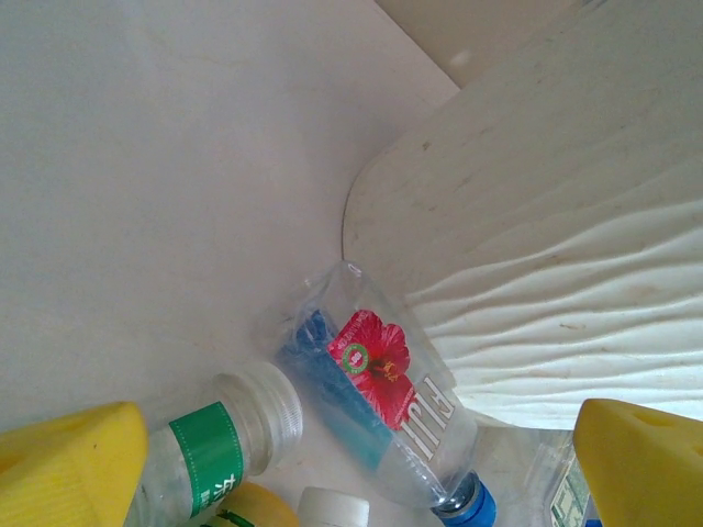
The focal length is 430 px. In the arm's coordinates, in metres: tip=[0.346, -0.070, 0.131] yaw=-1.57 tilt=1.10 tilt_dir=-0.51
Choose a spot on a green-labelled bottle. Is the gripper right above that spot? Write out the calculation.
Green-labelled bottle: at (219, 445)
Where the gripper would land: (210, 439)
Gap right in the picture ≈ 0.003 m
Gap up in the picture ≈ -0.002 m
Picture right, in the arm's axes = (cos(yaw), sin(yaw)) = (cos(-1.57), sin(-1.57)) = (0.001, -1.000)
Picture up, in the arm's axes = (-sin(yaw), cos(yaw)) = (1.000, 0.001)
Move = gap right · picture right + gap up · picture up = 0.003 · (0.001, -1.000) + (-0.002) · (1.000, 0.001) = (-0.002, -0.003) m
New position = tip + move = (0.346, -0.070) + (-0.002, -0.003) = (0.344, -0.073) m
Distance to move = √((-0.002)² + (-0.003)²) = 0.004 m
Lined up (within 0.02 m)? 0.004 < 0.02, so yes
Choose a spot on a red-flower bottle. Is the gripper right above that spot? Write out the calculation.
Red-flower bottle: at (383, 407)
Where the gripper would land: (210, 439)
Gap right in the picture ≈ 0.076 m
Gap up in the picture ≈ 0.015 m
Picture right, in the arm's axes = (cos(yaw), sin(yaw)) = (cos(-1.57), sin(-1.57)) = (0.001, -1.000)
Picture up, in the arm's axes = (-sin(yaw), cos(yaw)) = (1.000, 0.001)
Move = gap right · picture right + gap up · picture up = 0.076 · (0.001, -1.000) + 0.015 · (1.000, 0.001) = (0.015, -0.076) m
New position = tip + move = (0.346, -0.070) + (0.015, -0.076) = (0.361, -0.146) m
Distance to move = √(0.015² + (-0.076)²) = 0.077 m
Lined up (within 0.02 m)? 0.077 ≥ 0.02, so no
